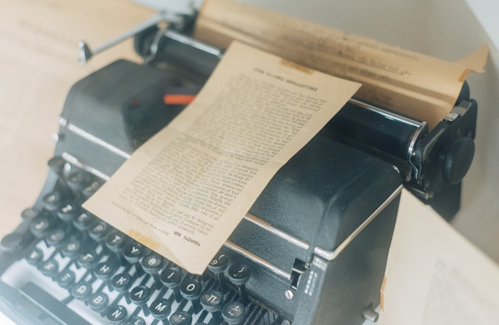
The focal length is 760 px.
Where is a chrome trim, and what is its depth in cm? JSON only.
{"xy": [357, 231], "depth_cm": 53.8}
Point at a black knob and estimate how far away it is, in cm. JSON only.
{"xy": [458, 160], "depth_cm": 56.1}
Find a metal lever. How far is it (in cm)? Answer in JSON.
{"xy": [128, 34], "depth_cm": 71.6}
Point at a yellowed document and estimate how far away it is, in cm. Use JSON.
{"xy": [217, 155], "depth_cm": 59.4}
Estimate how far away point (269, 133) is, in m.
0.591
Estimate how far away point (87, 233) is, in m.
0.666
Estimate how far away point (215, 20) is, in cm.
70.3
